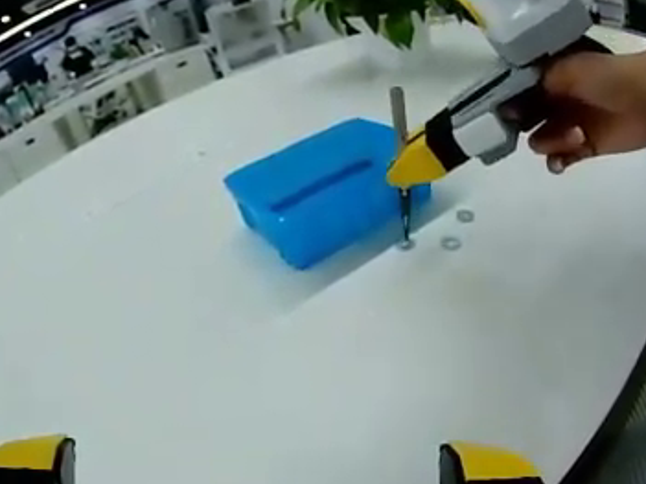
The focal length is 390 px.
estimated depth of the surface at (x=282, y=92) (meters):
0.764
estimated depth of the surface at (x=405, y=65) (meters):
0.754
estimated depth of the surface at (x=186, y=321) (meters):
0.291
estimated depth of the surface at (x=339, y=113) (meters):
0.594
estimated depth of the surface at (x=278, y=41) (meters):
2.642
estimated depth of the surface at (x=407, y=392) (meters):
0.211
